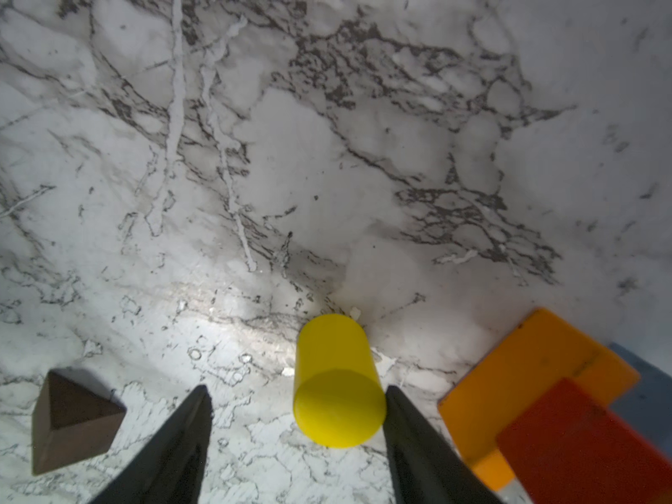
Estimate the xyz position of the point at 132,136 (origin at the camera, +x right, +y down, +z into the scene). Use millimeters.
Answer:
(-72, -38, 90)

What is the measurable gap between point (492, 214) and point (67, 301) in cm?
17.1

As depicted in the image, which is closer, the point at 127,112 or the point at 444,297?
the point at 127,112

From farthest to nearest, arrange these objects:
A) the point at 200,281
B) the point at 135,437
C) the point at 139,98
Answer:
the point at 135,437 > the point at 200,281 > the point at 139,98

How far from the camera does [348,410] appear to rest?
89 millimetres

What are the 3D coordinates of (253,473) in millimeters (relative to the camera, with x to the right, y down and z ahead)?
(-41, 103, 138)

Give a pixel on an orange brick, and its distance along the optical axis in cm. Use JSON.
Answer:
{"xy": [526, 375], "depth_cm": 10.9}

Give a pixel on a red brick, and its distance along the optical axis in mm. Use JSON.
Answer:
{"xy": [587, 440], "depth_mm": 81}

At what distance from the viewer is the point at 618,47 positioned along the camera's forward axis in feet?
0.321

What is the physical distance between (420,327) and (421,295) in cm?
1.3

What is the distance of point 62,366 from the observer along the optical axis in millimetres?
114

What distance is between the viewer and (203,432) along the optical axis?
85 millimetres

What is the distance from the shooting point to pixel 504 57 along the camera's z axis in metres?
0.095

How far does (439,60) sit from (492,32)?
1.7cm

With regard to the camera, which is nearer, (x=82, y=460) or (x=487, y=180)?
(x=487, y=180)

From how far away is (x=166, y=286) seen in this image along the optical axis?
107 mm

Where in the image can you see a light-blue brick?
(657, 393)

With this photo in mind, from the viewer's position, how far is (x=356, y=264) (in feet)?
0.364

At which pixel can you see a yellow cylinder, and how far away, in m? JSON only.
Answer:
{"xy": [336, 393], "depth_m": 0.087}

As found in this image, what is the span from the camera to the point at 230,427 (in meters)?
0.129

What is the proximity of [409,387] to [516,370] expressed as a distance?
4.0 centimetres
